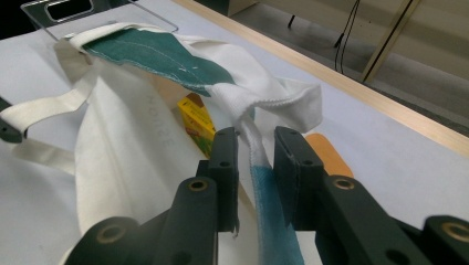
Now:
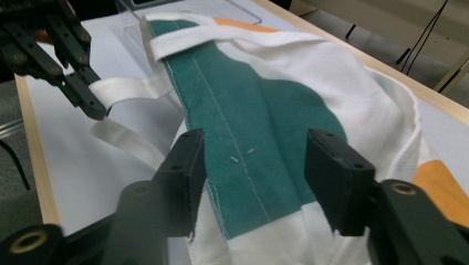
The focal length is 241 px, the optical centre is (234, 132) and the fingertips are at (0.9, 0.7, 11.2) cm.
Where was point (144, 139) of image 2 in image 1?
[74, 155]
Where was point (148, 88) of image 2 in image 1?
[65, 103]
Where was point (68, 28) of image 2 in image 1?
out of view
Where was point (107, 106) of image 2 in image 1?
[22, 130]
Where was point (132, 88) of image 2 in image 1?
[45, 108]
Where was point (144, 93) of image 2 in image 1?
[60, 108]
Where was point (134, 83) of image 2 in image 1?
[47, 102]
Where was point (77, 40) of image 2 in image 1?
out of view
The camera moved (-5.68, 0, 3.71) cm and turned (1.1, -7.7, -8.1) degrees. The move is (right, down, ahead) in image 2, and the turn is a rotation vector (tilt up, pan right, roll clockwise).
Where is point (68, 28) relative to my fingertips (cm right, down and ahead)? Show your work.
Match in image 1: out of view, so can't triangulate
Depth by eye ≈ 20.5 cm
Right of the camera ≈ -14.3 cm
Down from the camera ≈ -9.0 cm
From the fingertips = (right, down, depth) − fingertips = (-14.3, -9.0, 20.5) − (0.9, 0.7, 11.2) = (-15.2, -9.7, 9.3) cm
Is that point where the fingertips would close? no
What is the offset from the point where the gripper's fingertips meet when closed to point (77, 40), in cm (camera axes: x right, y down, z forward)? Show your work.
Match in image 1: out of view, so can't triangulate
Depth by eye ≈ 20.8 cm
Right of the camera = (x − centre x) × depth / focal length = (77 − 234) × 20.8 / 241 = -13.6 cm
Down from the camera = (y − centre y) × depth / focal length = (40 − 132) × 20.8 / 241 = -7.9 cm
From the fingertips = (right, down, depth) − fingertips = (-13.6, -7.9, 20.8) − (0.9, 0.7, 11.2) = (-14.5, -8.6, 9.6) cm
Is that point where the fingertips would close? no
